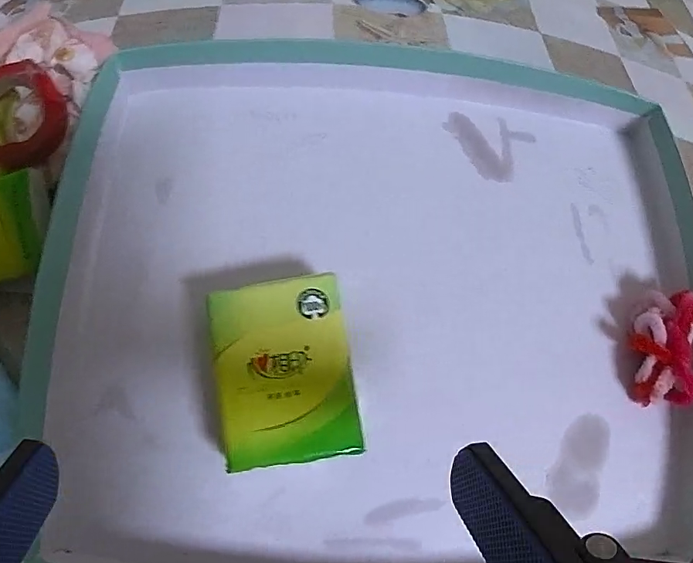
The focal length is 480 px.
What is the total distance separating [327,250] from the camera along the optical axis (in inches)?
7.62

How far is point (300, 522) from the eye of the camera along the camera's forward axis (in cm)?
16.0

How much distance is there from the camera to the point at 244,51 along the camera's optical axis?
19.8cm

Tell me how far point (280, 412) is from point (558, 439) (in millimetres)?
118

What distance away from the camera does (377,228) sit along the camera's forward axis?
0.652ft

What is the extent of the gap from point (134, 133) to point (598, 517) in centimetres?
27.7

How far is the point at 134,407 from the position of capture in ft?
0.546

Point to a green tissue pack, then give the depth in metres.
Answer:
[285,370], 0.152 metres

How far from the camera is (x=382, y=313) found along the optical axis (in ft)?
0.614

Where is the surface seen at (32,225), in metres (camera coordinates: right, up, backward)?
(-0.126, 0.025, -0.162)

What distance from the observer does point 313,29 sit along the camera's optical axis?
236 millimetres

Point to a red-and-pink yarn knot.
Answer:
[662, 347]

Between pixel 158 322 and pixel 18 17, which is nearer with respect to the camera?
pixel 158 322

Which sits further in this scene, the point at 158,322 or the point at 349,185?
the point at 349,185

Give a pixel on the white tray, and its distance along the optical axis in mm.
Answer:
[396,69], 211 mm

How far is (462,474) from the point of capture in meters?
0.100

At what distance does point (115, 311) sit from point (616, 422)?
0.224 m

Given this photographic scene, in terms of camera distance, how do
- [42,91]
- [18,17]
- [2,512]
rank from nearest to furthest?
[2,512] < [42,91] < [18,17]

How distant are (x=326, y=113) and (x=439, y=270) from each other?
9.0 cm

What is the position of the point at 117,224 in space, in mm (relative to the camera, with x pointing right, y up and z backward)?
(-99, 26, -189)
